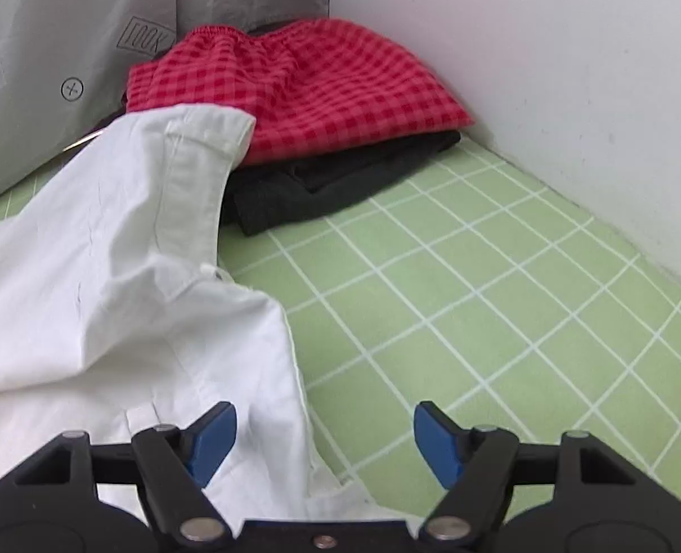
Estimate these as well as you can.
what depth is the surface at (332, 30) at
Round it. 37 cm
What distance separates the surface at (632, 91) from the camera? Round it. 20 cm
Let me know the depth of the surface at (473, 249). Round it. 26 cm
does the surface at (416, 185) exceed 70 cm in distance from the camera nope
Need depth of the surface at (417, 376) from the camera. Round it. 20 cm
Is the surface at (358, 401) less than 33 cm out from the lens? yep
